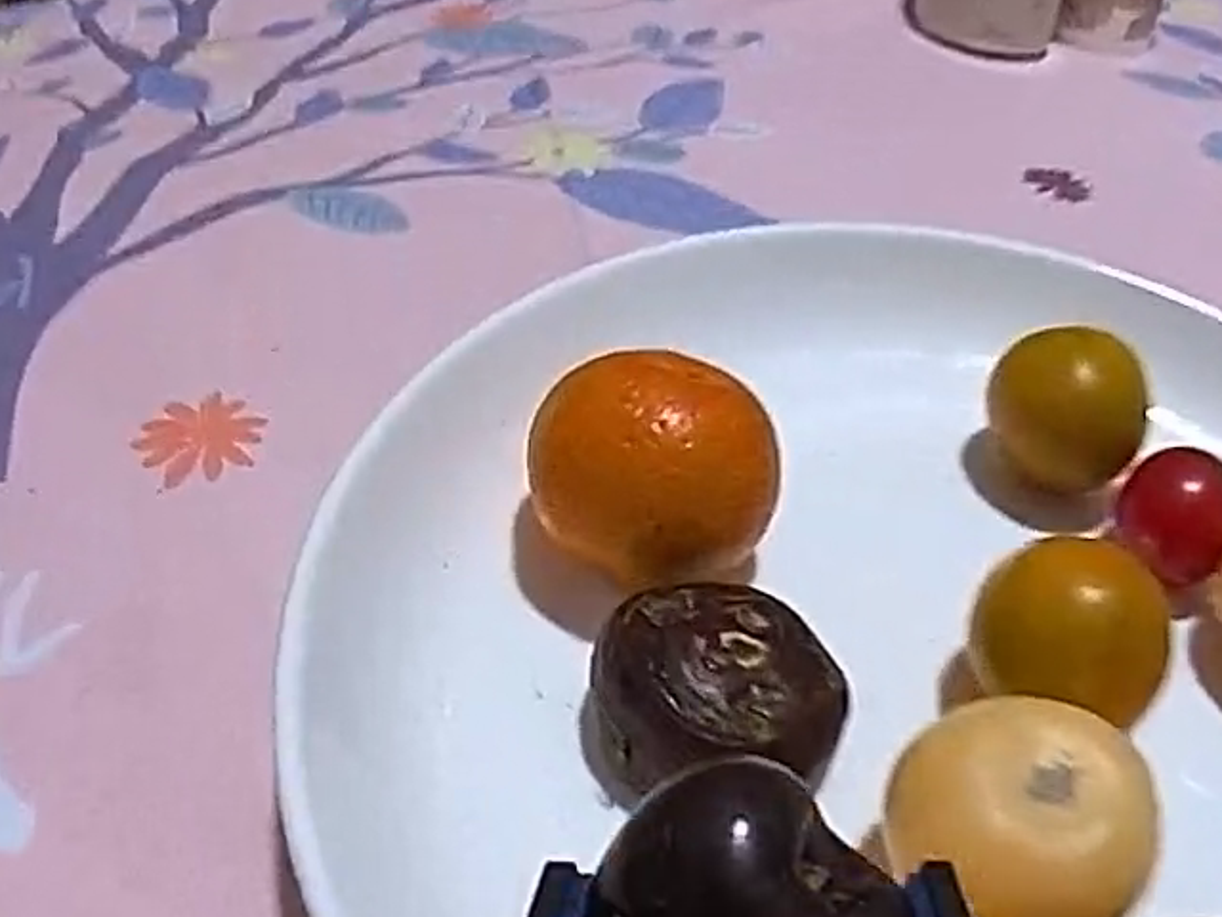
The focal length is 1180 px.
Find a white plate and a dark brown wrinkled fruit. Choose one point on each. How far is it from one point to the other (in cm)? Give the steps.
White plate: pixel (436, 640), depth ≈ 20.5 cm
Dark brown wrinkled fruit: pixel (701, 675), depth ≈ 18.7 cm
Offset in the image plane ≈ 4.8 cm
Depth offset = 20.5 - 18.7 = 1.8 cm
Total distance = sqrt(offset in the image plane^2 + depth offset^2) = sqrt(4.8^2 + 1.8^2) = 5.1 cm
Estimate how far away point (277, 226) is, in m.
0.32
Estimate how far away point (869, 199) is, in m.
0.37
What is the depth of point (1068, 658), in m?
0.19
